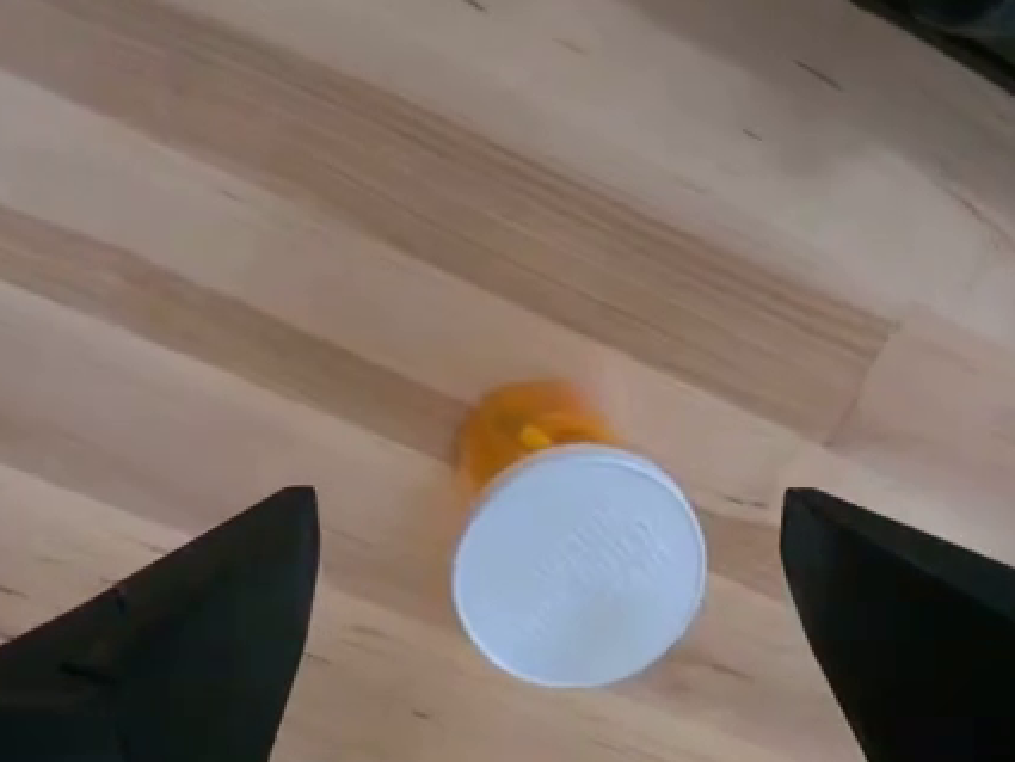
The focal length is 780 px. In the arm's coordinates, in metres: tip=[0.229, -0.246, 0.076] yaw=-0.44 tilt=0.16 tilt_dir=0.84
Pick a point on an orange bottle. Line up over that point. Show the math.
Orange bottle: pixel (574, 557)
Going straight down, the gripper lands at: (548, 465)
Offset right in the picture ≈ 0.006 m
Offset up in the picture ≈ -0.017 m
Picture right, in the arm's axes = (cos(yaw), sin(yaw)) = (cos(-0.44), sin(-0.44)) = (0.905, -0.426)
Picture up, in the arm's axes = (-sin(yaw), cos(yaw)) = (0.426, 0.905)
Move = offset right × picture right + offset up × picture up = 0.006 × (0.905, -0.426) + (-0.017) × (0.426, 0.905) = (-0.002, -0.018) m
Target = tip + move = (0.229, -0.246) + (-0.002, -0.018) = (0.227, -0.264) m
Length of the move = √((-0.002)² + (-0.018)²) = 0.018 m
Lined up before moving (within 0.02 m)? 0.018 < 0.02, so yes
